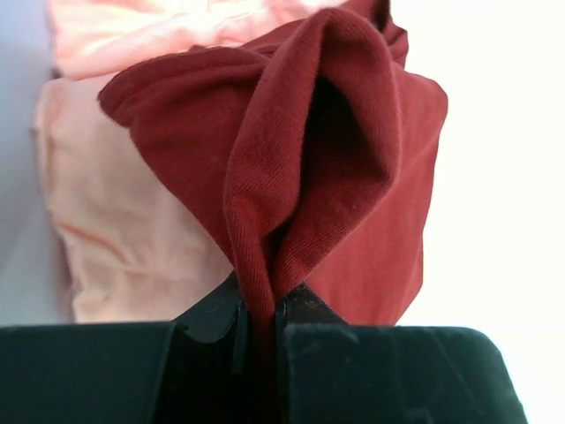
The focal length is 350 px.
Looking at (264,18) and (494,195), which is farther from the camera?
(494,195)

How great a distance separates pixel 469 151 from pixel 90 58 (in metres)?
0.312

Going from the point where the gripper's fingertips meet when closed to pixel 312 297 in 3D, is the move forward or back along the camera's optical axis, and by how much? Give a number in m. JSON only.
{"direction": "back", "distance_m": 0.059}

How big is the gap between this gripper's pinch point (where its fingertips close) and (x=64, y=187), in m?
0.137

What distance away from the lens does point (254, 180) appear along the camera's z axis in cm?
9.1

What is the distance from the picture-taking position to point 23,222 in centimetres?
16.6

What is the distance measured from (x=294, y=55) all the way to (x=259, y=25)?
6.37 inches

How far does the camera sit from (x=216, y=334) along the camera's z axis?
6.2 cm

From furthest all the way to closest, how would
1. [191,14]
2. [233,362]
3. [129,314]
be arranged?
[129,314] → [191,14] → [233,362]

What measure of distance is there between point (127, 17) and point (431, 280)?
1.110 feet

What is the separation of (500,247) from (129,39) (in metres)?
0.387

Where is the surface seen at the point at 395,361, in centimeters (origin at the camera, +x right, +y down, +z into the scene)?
(1.0, 1.3, 3.1)

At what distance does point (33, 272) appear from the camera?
0.175 meters

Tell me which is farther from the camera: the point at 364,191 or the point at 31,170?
the point at 31,170

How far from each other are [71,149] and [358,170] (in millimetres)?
172

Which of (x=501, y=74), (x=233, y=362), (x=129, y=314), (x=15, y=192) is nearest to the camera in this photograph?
(x=233, y=362)

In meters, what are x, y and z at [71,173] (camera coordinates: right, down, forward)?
(-0.125, -0.025, 0.200)

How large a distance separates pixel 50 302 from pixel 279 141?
0.584 feet

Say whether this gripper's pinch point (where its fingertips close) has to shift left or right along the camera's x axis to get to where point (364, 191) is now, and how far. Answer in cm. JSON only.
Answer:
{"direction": "right", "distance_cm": 2.9}

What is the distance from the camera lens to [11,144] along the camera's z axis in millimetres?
156

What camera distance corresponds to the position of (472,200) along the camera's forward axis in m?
0.337

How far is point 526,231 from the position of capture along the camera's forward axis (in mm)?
369

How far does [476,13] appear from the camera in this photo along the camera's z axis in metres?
0.283

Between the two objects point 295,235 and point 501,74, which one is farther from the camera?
point 501,74

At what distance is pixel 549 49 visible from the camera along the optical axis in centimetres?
31.1

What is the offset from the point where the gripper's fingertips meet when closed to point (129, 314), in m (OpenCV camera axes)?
(-0.104, 0.053, 0.092)

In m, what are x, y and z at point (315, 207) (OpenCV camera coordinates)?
(0.009, -0.003, 0.104)
